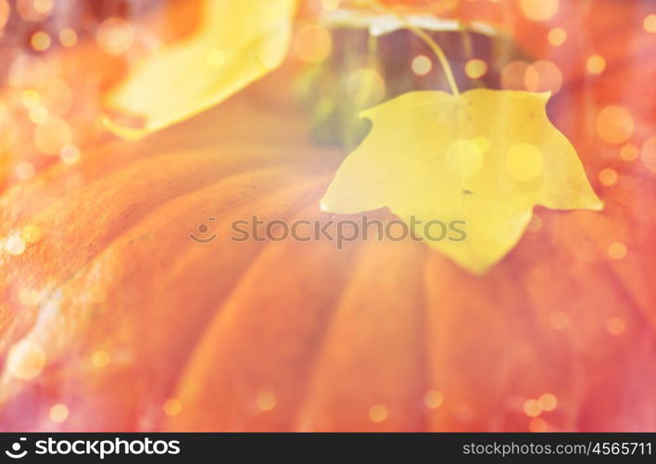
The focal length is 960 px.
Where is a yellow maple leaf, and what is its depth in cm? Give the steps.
Position in the image: (463, 170)
Edge pixels: (338, 170), (583, 173)
Span in pixels = √((583 − 338)² + (173 − 170)²) = 245 px
Actual span ≈ 7.0 cm
Distance from the camera = focal length × actual span / span in pixels = 960 × 7.0 / 245 = 27.4 cm
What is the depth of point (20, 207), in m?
0.274
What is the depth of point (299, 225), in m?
0.269
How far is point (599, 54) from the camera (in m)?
0.288
